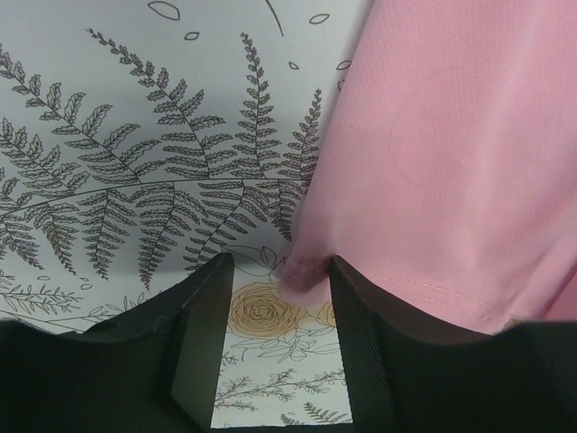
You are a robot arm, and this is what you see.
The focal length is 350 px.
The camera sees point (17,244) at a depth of 13.7 centimetres.
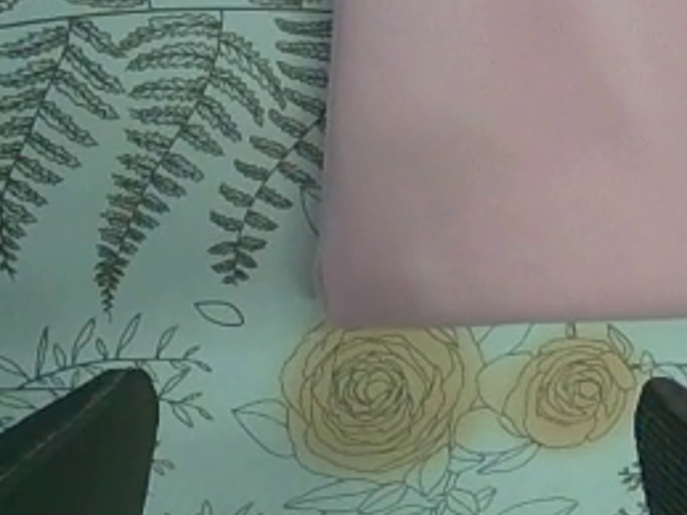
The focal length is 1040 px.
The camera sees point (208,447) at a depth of 20.3 centimetres.
